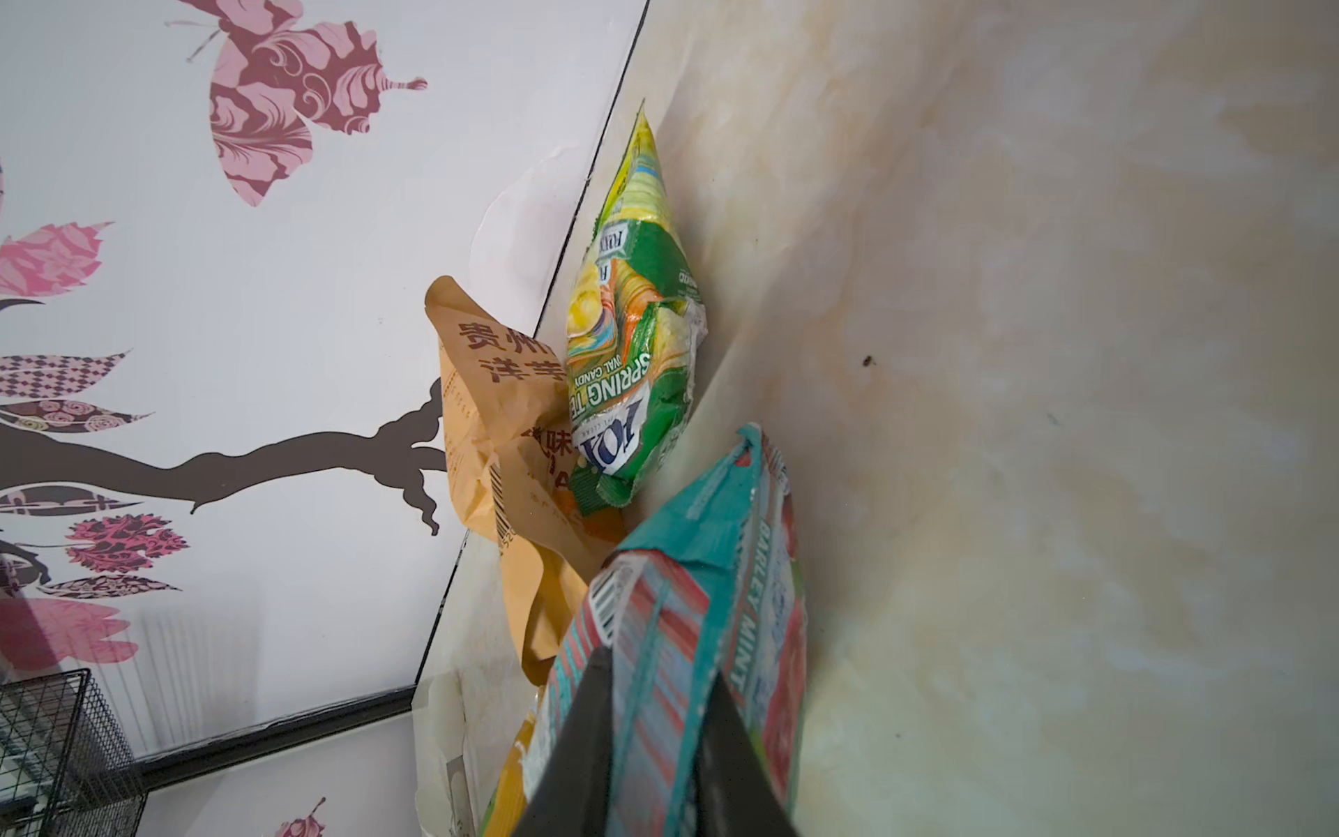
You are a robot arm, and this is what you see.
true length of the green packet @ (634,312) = 155 mm
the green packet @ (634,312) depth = 198 mm
